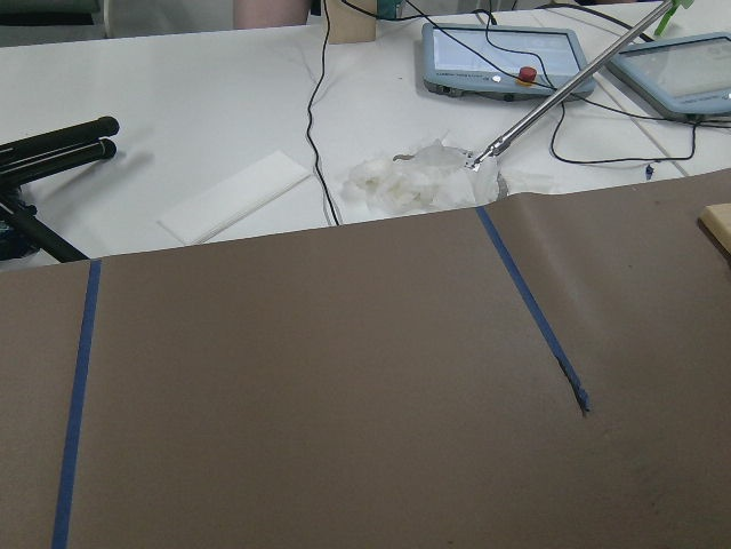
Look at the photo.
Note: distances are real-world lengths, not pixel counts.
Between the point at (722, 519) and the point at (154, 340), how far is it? 18.3 in
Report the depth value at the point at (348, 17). 39.3 in
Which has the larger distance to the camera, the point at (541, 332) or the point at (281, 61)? The point at (281, 61)
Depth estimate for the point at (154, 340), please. 18.3 in
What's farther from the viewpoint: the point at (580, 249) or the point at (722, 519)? The point at (580, 249)
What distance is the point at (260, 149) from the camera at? 32.0 in
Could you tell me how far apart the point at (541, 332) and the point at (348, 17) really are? 30.3 in
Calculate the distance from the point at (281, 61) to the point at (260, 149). 10.6 in
